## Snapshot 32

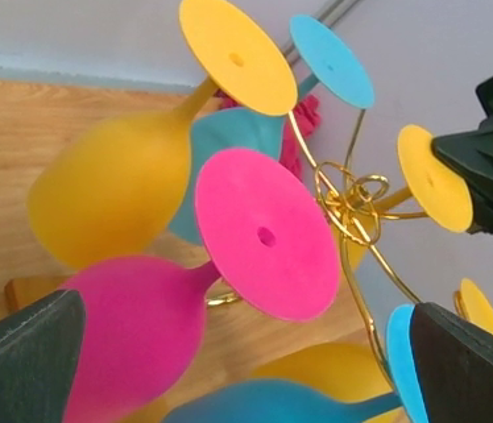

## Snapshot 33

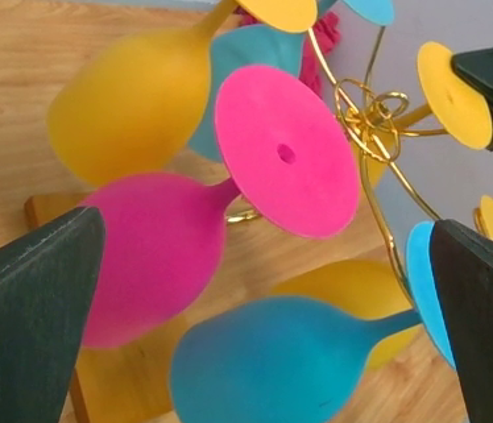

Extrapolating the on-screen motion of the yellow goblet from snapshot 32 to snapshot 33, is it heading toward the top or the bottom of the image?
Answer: the top
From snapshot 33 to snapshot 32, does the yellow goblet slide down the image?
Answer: yes
